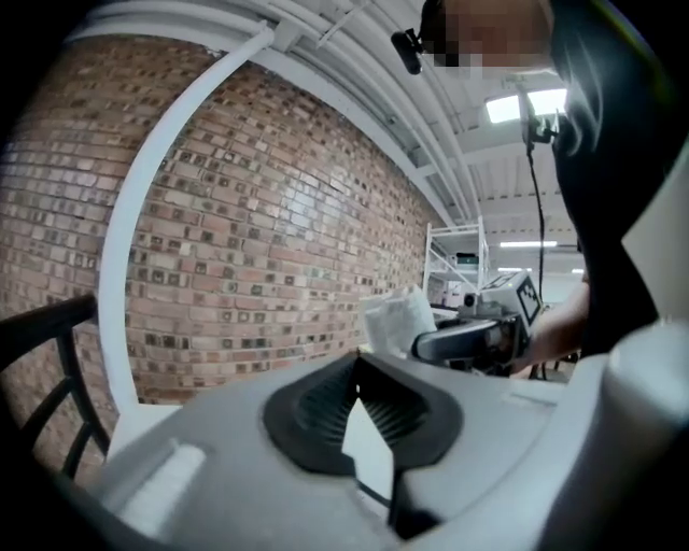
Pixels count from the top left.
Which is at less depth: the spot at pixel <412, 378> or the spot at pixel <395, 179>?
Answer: The spot at pixel <412, 378>.
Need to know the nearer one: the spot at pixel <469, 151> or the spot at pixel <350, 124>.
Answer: The spot at pixel <350, 124>.
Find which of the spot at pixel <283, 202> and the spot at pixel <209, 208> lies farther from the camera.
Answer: The spot at pixel <283, 202>.
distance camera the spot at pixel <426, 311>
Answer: ~15.0 cm.
